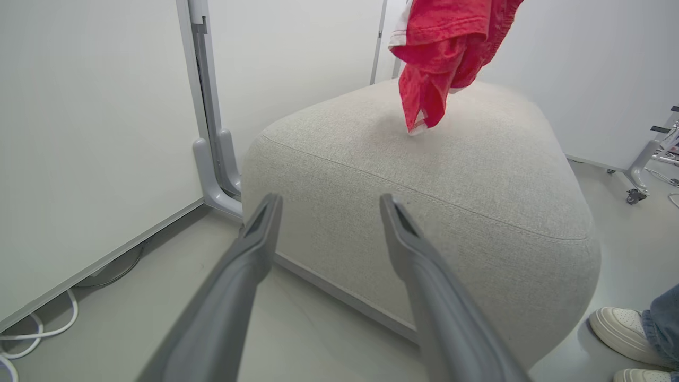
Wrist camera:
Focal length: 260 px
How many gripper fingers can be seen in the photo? Two gripper fingers can be seen.
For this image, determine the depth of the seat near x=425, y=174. 345 mm
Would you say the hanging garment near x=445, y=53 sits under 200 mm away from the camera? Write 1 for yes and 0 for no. 0
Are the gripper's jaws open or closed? Open
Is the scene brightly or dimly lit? The scene is brightly and fairly evenly lit.
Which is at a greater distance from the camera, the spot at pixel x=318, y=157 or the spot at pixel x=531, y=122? the spot at pixel x=531, y=122
